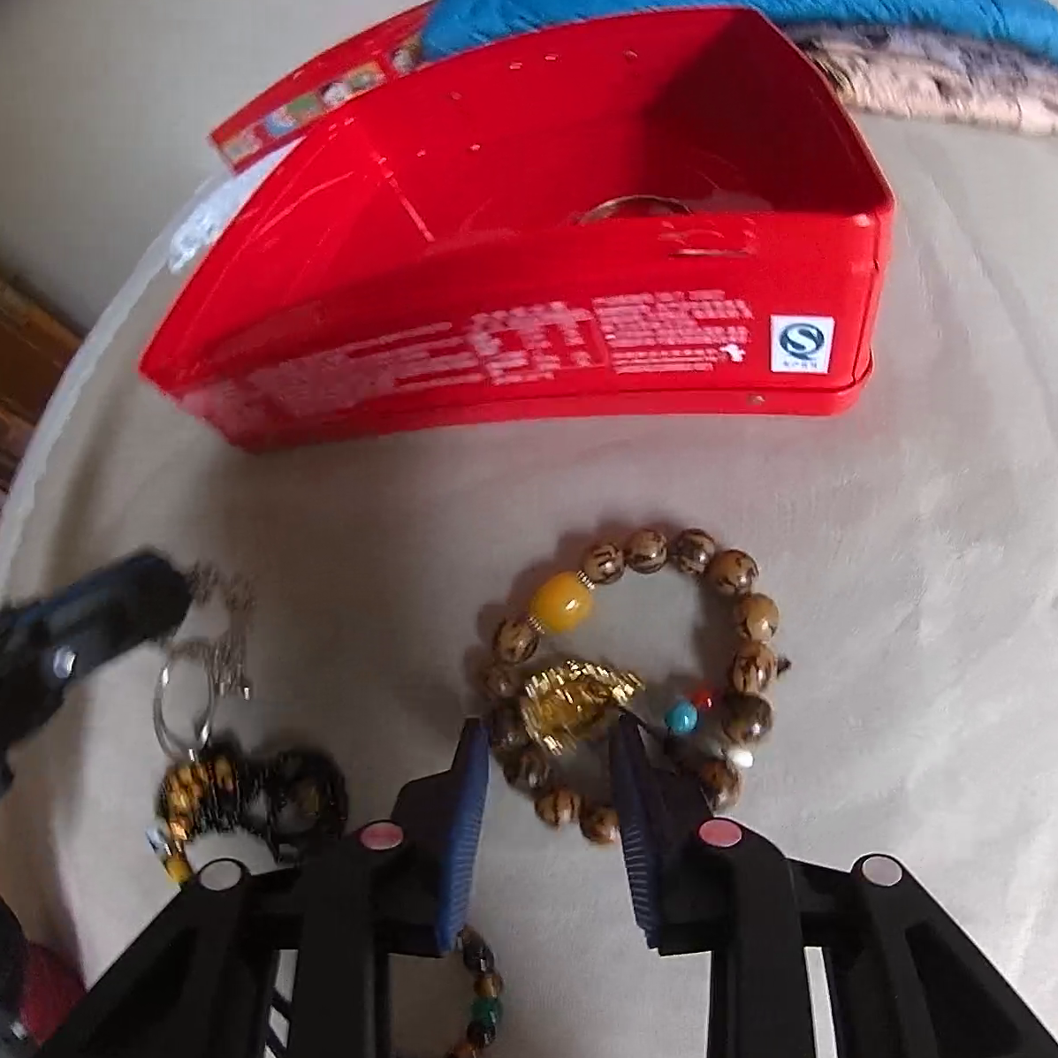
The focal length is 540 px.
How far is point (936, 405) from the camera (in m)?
0.123
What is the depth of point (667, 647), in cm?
13.0
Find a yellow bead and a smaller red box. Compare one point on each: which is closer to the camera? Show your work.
Yellow bead: pixel (559, 603), depth: about 13.2 cm
Smaller red box: pixel (594, 276), depth: about 10.4 cm
Compare the depths: 10.4 < 13.2
Answer: smaller red box
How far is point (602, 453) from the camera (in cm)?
15.2
